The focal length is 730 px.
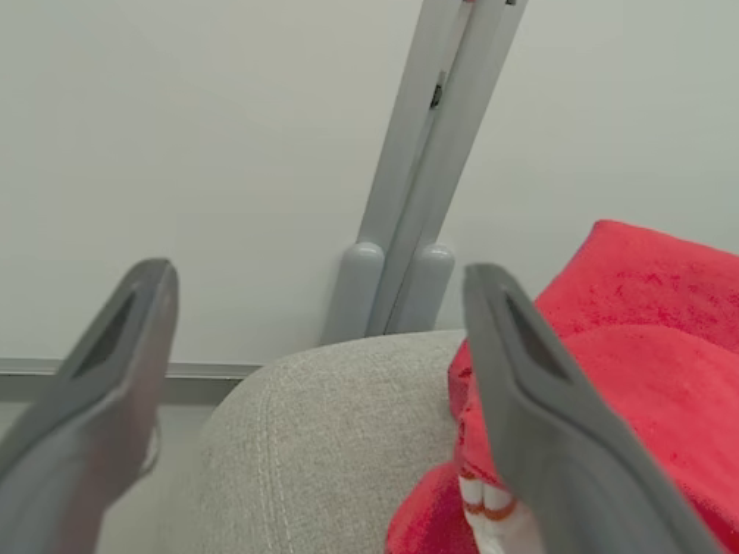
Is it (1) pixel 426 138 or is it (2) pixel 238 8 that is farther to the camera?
(1) pixel 426 138

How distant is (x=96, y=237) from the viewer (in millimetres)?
596

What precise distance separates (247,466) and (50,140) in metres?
0.337

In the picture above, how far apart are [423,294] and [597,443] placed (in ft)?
2.069

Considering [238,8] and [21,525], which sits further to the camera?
[238,8]

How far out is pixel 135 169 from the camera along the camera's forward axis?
1.861ft

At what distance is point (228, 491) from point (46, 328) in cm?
38.9

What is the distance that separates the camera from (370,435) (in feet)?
1.091

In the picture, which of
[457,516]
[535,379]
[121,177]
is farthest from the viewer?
[121,177]

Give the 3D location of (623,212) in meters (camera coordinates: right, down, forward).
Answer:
(0.243, -0.063, 0.715)

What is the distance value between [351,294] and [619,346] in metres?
0.470

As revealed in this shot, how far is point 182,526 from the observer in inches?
13.91

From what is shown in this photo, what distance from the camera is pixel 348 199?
2.085ft

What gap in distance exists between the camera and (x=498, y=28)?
57.3 cm

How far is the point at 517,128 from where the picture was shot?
2.076 feet

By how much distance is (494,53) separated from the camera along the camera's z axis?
1.920ft

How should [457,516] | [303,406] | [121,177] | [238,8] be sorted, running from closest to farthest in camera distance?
[457,516], [303,406], [238,8], [121,177]

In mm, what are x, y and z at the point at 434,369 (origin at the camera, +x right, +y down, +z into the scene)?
(32, 47, 374)

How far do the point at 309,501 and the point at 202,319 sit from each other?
1.293 feet

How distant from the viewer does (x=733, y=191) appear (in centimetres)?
73.0

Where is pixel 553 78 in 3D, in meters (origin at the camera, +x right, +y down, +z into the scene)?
(0.154, -0.166, 0.610)

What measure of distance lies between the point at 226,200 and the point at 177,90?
0.109 meters

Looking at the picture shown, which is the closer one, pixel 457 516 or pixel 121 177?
pixel 457 516
